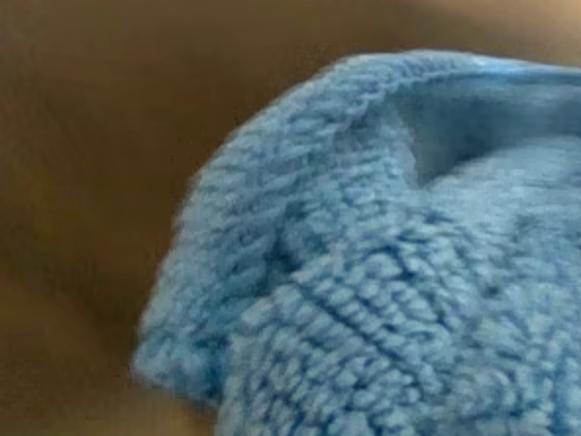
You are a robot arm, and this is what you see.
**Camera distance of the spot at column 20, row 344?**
9.3cm

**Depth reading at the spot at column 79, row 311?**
9.7cm

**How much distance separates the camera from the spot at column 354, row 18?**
11.6cm

